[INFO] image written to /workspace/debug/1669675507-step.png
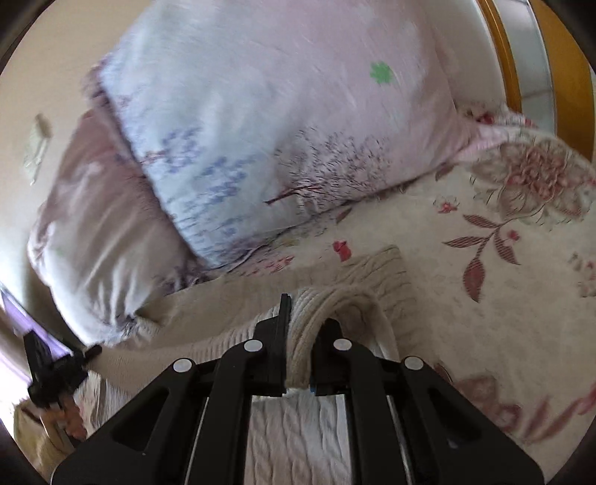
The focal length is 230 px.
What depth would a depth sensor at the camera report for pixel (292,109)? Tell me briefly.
About 18.1 cm.
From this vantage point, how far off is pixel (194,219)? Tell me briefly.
Maybe 26.1 cm.
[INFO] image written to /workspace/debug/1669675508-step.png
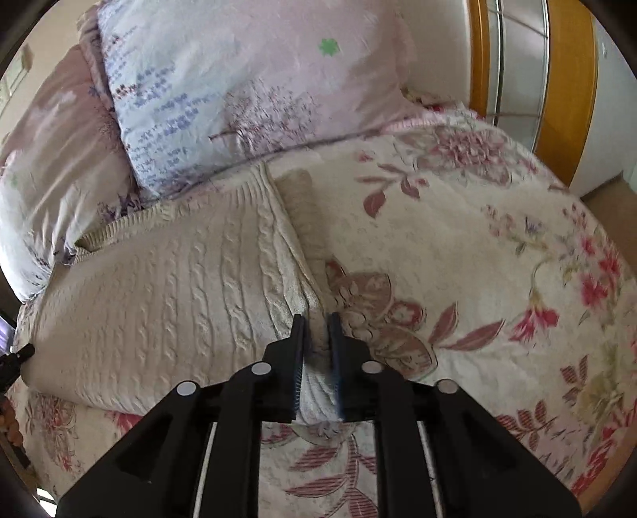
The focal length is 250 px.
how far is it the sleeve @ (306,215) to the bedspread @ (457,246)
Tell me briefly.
Straight line: 12.6 cm.
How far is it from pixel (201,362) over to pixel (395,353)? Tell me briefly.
Around 11.7 cm.
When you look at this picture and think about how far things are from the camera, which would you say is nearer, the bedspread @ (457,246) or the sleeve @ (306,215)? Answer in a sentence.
The nearer one is the bedspread.
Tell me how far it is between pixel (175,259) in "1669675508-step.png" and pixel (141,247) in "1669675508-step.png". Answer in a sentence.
My estimate is 7.2 cm.
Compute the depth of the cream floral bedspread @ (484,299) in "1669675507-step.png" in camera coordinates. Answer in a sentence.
That's 12.0 cm.
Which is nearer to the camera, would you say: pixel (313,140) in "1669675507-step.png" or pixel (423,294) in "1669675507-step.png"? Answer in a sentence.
Pretty sure it's pixel (423,294) in "1669675507-step.png".
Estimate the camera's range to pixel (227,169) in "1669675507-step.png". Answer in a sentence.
Pixel (227,169) in "1669675507-step.png" sits about 21.9 cm away.
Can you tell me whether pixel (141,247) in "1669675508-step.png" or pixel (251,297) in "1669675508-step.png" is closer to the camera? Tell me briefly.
Looks like pixel (251,297) in "1669675508-step.png".
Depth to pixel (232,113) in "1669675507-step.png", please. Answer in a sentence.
It's about 18.6 cm away.
